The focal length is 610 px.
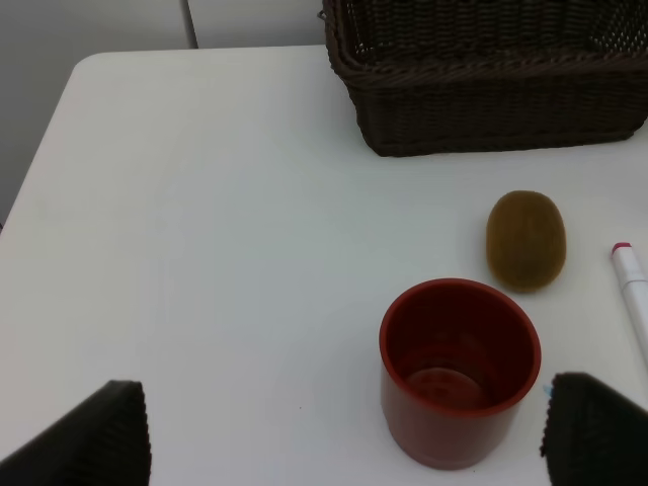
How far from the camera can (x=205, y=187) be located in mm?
537

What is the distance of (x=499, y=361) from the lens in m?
0.369

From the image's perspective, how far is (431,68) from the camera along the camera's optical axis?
45.8 centimetres

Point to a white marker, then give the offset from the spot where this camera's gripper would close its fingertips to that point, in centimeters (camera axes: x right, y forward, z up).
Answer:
[633, 294], offset (20.6, 30.4, -0.2)

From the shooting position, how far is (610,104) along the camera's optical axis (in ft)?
1.634

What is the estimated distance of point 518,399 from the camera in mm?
306

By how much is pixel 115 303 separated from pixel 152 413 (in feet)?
0.321

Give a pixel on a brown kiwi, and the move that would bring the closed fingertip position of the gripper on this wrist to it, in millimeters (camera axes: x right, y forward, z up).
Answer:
[525, 242], offset (136, 315, 33)

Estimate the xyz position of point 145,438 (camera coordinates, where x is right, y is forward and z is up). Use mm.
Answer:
(-36, 122, -38)

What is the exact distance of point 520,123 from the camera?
1.694 ft

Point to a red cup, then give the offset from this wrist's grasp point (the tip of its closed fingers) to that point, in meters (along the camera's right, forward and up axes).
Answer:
[461, 376], offset (0.082, 0.275, -0.054)

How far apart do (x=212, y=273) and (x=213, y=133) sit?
17.0cm

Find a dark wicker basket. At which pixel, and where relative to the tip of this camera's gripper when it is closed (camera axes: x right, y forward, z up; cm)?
(486, 91), offset (11.8, 35.3, 15.0)

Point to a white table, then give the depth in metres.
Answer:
[204,224], 0.509 metres

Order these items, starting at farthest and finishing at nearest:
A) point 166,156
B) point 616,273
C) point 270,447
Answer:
point 166,156, point 616,273, point 270,447

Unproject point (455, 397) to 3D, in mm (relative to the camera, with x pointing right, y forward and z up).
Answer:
(79, 391, -95)

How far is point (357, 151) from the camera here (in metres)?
0.563

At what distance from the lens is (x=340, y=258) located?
1.580ft

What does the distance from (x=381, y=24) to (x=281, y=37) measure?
0.410ft

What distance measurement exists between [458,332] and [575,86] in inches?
8.97

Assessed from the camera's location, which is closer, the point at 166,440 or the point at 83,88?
the point at 166,440
